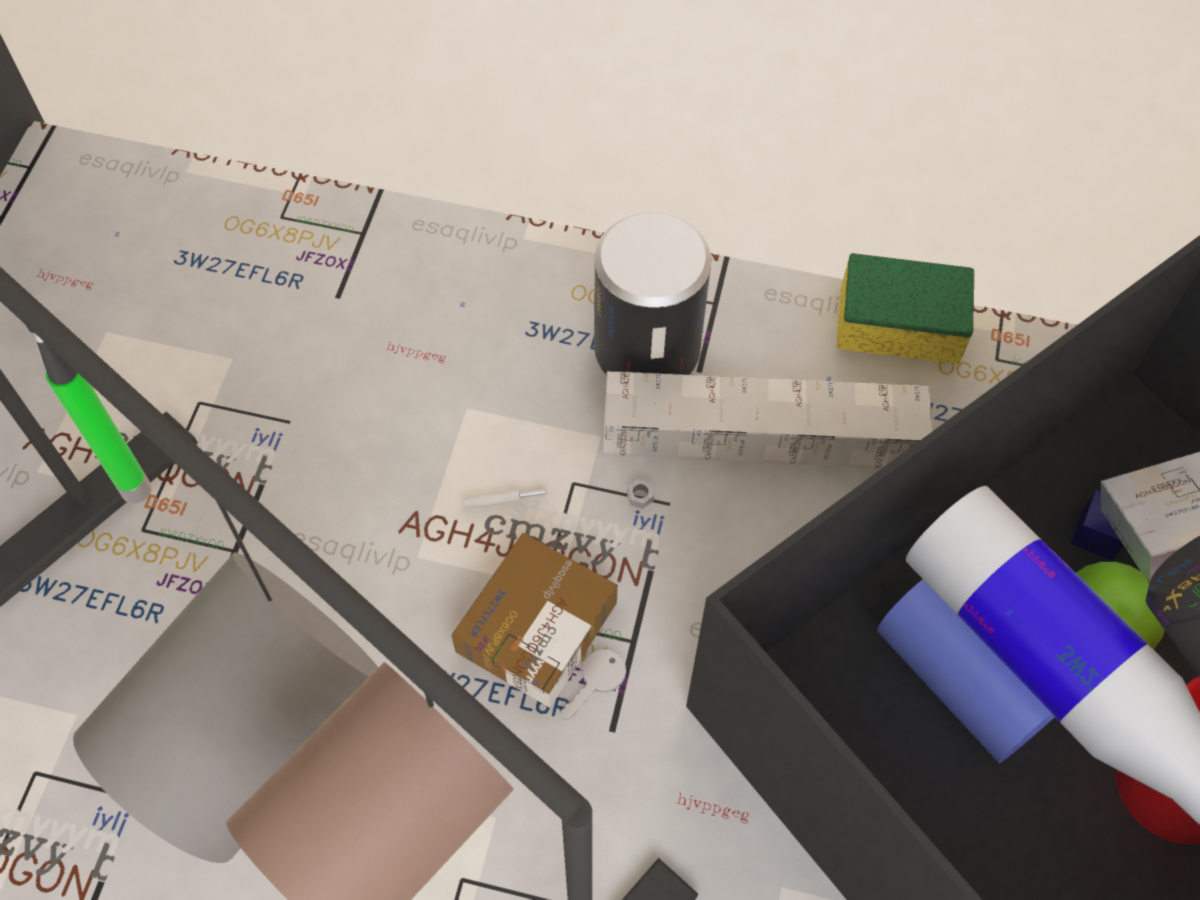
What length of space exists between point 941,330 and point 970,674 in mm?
252

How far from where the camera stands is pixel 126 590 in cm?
88.0

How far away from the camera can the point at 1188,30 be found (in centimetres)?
209.1

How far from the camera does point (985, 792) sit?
81.7 centimetres

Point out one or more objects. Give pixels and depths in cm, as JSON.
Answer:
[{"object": "can", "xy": [650, 295], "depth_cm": 85.8}, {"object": "key", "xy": [597, 678], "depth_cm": 85.0}]

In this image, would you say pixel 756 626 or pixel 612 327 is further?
pixel 612 327

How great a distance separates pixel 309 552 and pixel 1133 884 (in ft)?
1.83

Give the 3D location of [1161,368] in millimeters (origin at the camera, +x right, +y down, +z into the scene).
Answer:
(377, -55, 931)

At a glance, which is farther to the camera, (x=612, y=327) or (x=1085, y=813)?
(x=612, y=327)

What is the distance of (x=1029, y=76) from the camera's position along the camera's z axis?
2.04 metres

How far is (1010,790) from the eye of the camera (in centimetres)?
81.8

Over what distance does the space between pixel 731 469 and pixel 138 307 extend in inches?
17.14

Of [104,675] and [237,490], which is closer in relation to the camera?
[237,490]

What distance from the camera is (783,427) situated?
0.90m

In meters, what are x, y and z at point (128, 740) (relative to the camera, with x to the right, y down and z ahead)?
(-0.200, 0.123, 0.587)

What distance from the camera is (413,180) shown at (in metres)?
1.94

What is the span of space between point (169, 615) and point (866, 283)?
20.04 inches

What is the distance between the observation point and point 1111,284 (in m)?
1.86
